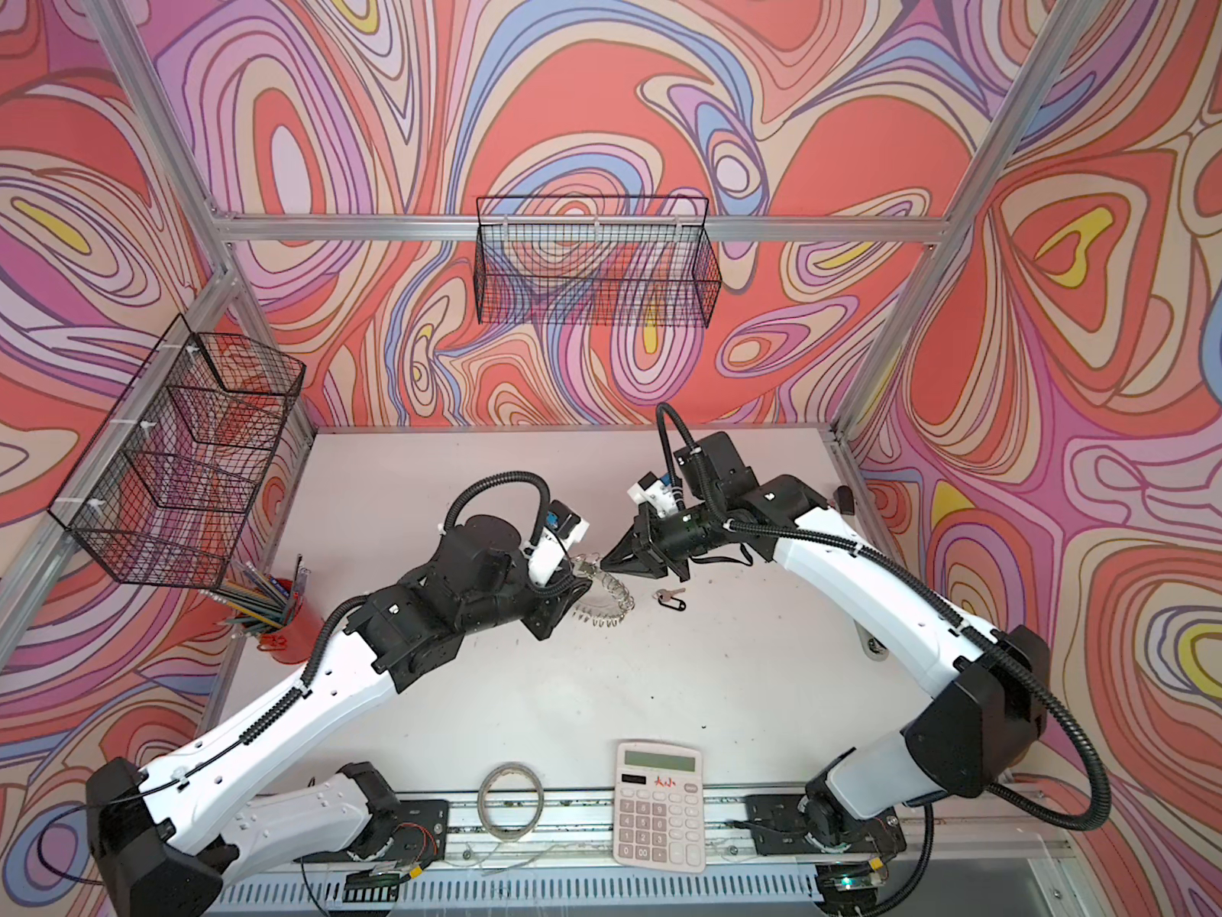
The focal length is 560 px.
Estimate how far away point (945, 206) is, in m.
0.920
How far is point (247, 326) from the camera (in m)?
1.037
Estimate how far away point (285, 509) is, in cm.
113.9
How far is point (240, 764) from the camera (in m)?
0.412
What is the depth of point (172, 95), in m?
0.787
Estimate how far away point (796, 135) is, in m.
0.856
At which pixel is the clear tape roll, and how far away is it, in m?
(495, 832), 0.728 m
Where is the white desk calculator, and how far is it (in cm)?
(659, 819), 74.0 cm
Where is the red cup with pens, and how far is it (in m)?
(259, 600), 0.852 m
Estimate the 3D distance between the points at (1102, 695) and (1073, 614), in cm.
9.6
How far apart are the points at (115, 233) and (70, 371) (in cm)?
20.9
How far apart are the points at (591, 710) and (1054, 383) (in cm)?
78.1
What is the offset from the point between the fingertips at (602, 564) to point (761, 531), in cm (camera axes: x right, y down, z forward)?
14.4, -6.0, -18.3
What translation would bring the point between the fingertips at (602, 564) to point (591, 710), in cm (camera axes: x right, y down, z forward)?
-0.9, 23.6, 10.1
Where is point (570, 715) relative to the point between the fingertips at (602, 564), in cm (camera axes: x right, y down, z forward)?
-4.1, 24.5, 10.3
